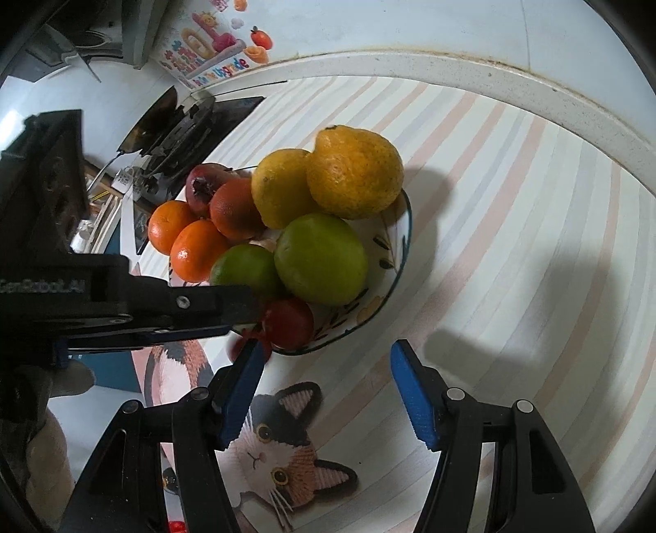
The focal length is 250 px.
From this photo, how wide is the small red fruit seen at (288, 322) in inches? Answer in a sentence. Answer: It measures about 1.2 inches.
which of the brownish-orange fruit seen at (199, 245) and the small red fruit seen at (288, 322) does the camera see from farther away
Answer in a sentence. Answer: That's the brownish-orange fruit.
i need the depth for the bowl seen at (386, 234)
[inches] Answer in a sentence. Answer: The camera is 6.5 inches from the bowl seen at (386, 234).
